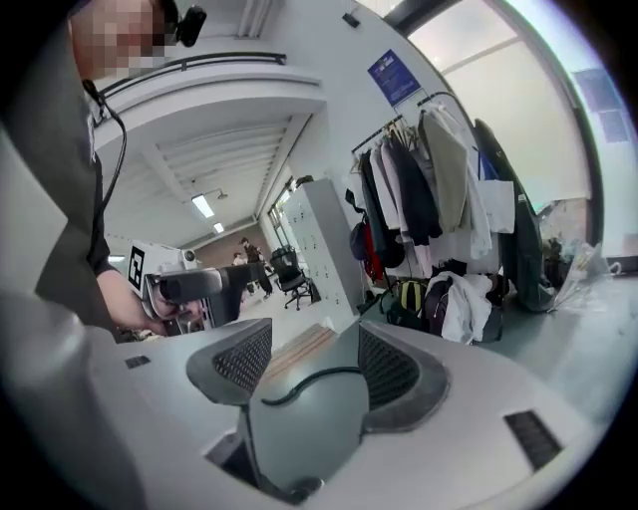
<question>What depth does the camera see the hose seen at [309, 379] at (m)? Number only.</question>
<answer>0.95</answer>
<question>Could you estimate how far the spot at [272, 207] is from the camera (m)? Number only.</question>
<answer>5.06</answer>
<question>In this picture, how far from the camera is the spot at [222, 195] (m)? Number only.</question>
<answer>2.43</answer>
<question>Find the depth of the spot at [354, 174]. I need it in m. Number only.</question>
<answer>1.11</answer>
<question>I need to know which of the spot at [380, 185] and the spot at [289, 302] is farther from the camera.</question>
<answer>spot at [289, 302]</answer>
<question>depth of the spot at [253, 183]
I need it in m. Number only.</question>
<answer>3.42</answer>
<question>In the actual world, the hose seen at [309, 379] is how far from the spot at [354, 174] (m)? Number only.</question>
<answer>1.64</answer>
